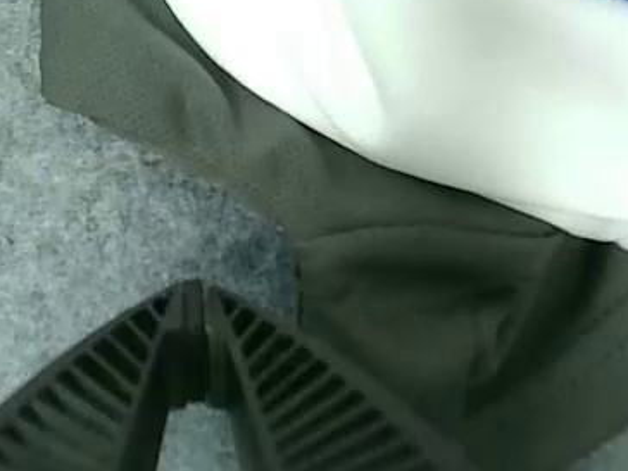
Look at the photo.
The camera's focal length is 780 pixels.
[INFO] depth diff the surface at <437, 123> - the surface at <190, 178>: -3 cm.
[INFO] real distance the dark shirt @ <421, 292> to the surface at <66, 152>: 8 cm.
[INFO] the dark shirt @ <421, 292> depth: 13 cm.
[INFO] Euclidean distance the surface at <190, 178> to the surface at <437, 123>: 6 cm.
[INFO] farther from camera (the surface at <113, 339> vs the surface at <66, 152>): The surface at <66, 152>.
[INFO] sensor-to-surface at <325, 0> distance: 13 cm.
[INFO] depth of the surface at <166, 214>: 16 cm.
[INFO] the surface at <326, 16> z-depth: 13 cm.
